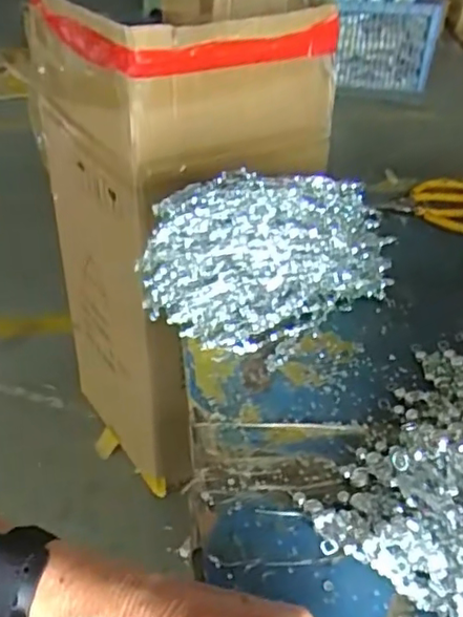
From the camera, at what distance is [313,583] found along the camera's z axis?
345 millimetres

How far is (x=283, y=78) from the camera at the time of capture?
0.825 metres

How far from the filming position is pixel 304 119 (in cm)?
88.9

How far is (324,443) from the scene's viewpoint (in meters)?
0.435

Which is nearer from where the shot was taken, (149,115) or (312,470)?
(312,470)

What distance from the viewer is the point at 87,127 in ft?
3.248

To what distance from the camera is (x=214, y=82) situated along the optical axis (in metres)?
0.810

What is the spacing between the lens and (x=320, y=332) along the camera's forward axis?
53.1 cm

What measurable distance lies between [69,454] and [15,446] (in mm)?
145

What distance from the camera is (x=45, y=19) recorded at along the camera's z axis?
0.891 metres

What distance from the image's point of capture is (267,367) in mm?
490

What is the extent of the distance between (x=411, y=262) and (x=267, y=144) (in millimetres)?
354

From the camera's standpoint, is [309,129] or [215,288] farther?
[309,129]

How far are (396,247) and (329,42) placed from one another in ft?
1.279

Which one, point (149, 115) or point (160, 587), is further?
point (149, 115)

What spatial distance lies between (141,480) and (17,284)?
1.082m

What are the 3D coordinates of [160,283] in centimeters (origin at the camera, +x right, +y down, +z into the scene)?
(-6.1, -2.1, 54.9)

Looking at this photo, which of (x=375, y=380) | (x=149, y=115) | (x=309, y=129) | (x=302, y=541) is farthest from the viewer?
(x=309, y=129)

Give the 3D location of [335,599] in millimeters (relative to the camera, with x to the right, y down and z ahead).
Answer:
(57, 159, 338)

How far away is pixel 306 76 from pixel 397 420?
539mm

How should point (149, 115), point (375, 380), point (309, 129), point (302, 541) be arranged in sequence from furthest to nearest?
1. point (309, 129)
2. point (149, 115)
3. point (375, 380)
4. point (302, 541)

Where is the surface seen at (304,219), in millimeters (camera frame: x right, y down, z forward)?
(64, -77, 552)

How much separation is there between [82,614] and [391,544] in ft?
0.543
